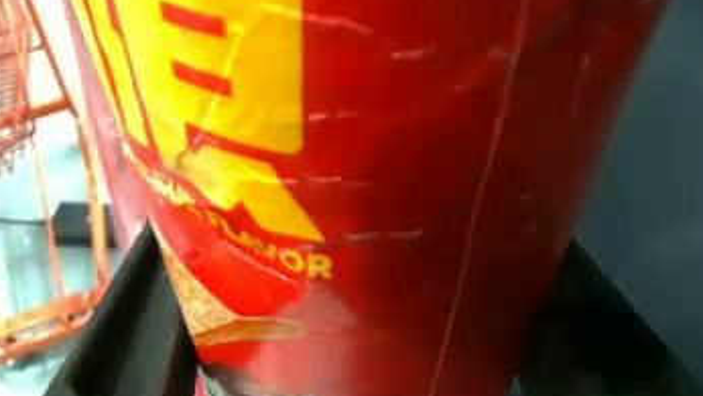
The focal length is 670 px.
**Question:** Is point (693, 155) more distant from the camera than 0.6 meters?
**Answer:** no

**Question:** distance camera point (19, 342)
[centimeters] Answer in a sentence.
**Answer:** The distance between the lens and point (19, 342) is 117.6 centimeters.

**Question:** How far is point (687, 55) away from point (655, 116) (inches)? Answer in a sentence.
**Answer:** Taking depth into account, point (687, 55) and point (655, 116) are 1.8 inches apart.

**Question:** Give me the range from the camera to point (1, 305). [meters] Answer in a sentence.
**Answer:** From the lens, point (1, 305) is about 1.275 meters away.

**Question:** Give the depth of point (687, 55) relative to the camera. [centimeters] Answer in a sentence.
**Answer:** Looking through the camera, point (687, 55) is about 35.1 centimeters away.

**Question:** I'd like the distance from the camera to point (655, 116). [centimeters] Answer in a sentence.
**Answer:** Point (655, 116) has a depth from the camera of 33.2 centimeters.

